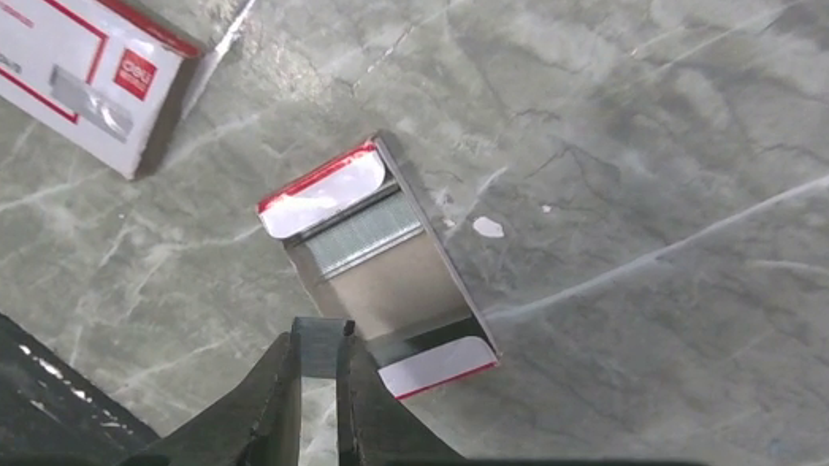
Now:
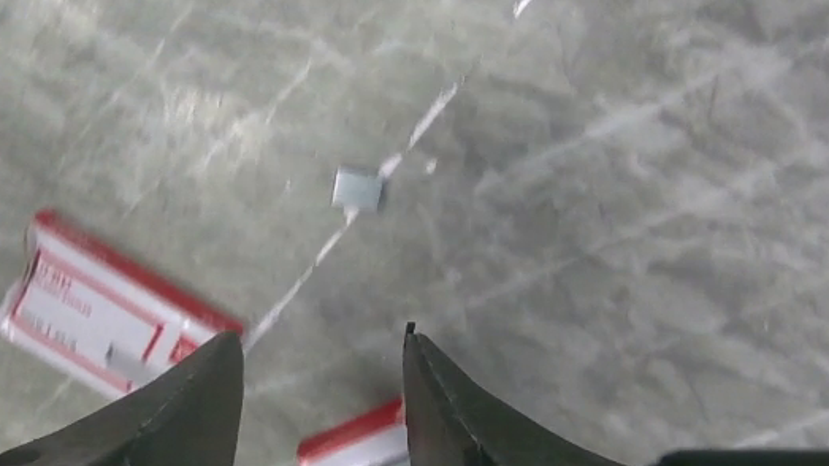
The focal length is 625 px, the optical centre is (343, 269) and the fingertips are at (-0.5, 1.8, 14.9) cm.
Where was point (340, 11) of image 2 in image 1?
out of view
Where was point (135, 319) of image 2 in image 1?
[78, 27]
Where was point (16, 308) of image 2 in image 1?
out of view
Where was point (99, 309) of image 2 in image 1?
[41, 20]
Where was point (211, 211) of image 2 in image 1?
out of view
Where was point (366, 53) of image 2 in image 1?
out of view
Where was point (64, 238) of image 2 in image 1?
out of view
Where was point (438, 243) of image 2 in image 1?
out of view
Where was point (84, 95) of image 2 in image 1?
out of view
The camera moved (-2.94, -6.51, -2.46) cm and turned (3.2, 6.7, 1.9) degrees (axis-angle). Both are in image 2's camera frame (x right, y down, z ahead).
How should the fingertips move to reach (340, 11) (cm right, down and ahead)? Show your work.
In image 1: out of view, so can't triangulate
Depth by eye ≈ 15.6 cm
Right of the camera = (x - centre x) * depth / focal length = (340 - 343) * 15.6 / 625 = -0.1 cm
Down from the camera = (y - centre y) * depth / focal length = (11 - 269) * 15.6 / 625 = -6.4 cm
From the fingertips = (right, down, depth) - fingertips = (-0.1, -6.4, 15.6) - (-0.5, 1.8, 14.9) = (0.4, -8.2, 0.7) cm
Between the fingers? no
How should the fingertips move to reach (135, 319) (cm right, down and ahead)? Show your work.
In image 1: (78, 27)
Lens distortion: small
Without the rotation = (78, 27) rotated by (-3.2, -6.7, -1.9) degrees = (-14, 64)
Disparity in y = 64 - 319 = -255 px
Pixels from centre = 64 - 269 = -205 px
Depth = (focal length * move down - pixels from centre * move ahead) / disparity = (625 * (-6.51) - (-205) * (-2.46)) / (-255) = (-4068.75 - 504.3) / (-255) = -4573.05 / (-255) = 17.9 cm
Right of the camera = (x - centre x) * depth / focal length = (135 - 343) * 17.9 / 625 = -6.0 cm
Down from the camera = (y - centre y) * depth / focal length = (319 - 269) * 17.9 / 625 = 1.4 cm
From the fingertips = (right, down, depth) - fingertips = (-6.0, 1.4, 17.9) - (-0.5, 1.8, 14.9) = (-5.5, -0.4, 3.0) cm
Between the fingers? no
